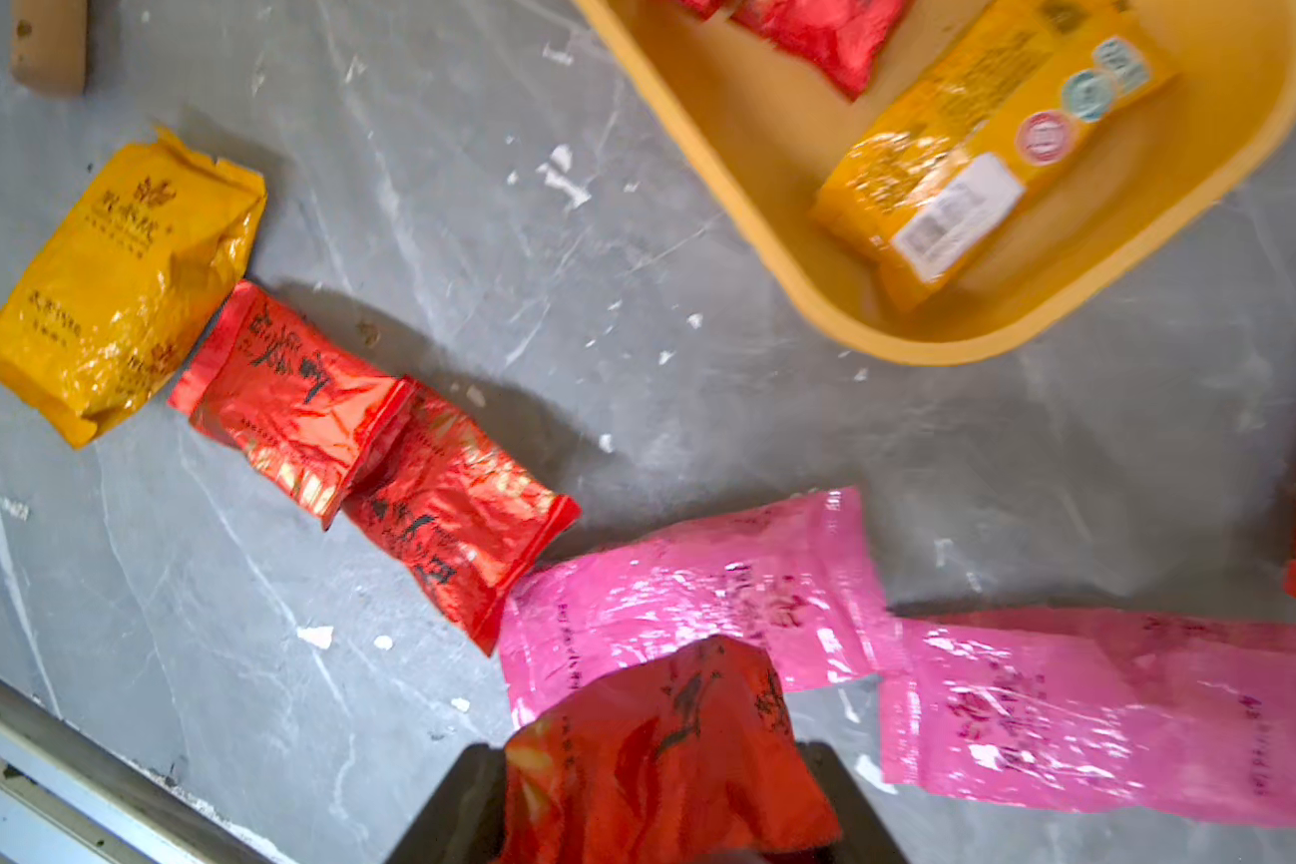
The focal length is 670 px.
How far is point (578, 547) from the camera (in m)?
0.26
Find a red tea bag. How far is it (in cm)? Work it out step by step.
Location: (271, 393)
Endpoints: (252, 465), (328, 340)
Apparent size = √((328 - 252)² + (465 - 340)²) = 146 px
Actual size ≈ 5.0 cm
Depth = focal length · actual size / apparent size = 670 · 5.0 / 146 = 22.9 cm
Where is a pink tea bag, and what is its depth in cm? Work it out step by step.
Location: (764, 576)
Endpoints: (501, 658), (877, 577)
Apparent size = √((877 - 501)² + (658 - 577)²) = 385 px
Actual size ≈ 13.1 cm
Depth = focal length · actual size / apparent size = 670 · 13.1 / 385 = 22.8 cm
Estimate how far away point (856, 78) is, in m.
0.24
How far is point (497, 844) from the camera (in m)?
0.09
